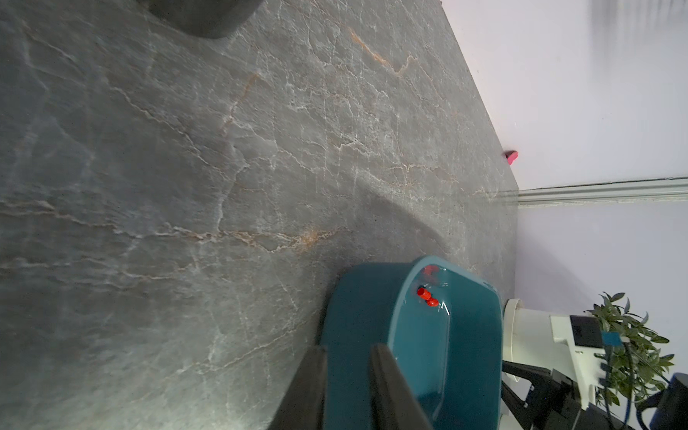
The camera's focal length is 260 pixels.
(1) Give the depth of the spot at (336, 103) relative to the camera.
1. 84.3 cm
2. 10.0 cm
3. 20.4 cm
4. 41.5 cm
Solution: 3. 20.4 cm
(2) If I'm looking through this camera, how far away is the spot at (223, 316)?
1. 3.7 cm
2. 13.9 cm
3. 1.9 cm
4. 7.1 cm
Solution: 2. 13.9 cm
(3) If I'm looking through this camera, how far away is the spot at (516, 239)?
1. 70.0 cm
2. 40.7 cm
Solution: 1. 70.0 cm
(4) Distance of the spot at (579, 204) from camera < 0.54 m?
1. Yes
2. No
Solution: 2. No
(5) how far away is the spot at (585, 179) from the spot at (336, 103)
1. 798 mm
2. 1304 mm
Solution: 1. 798 mm
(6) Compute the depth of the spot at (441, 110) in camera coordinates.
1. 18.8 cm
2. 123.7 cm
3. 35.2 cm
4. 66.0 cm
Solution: 3. 35.2 cm
